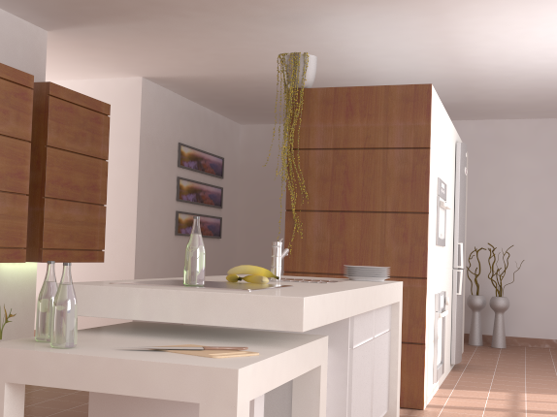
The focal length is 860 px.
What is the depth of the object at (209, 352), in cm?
235.0
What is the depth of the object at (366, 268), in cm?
435.7
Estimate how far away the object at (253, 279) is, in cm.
336.9
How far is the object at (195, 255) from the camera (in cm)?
285.2
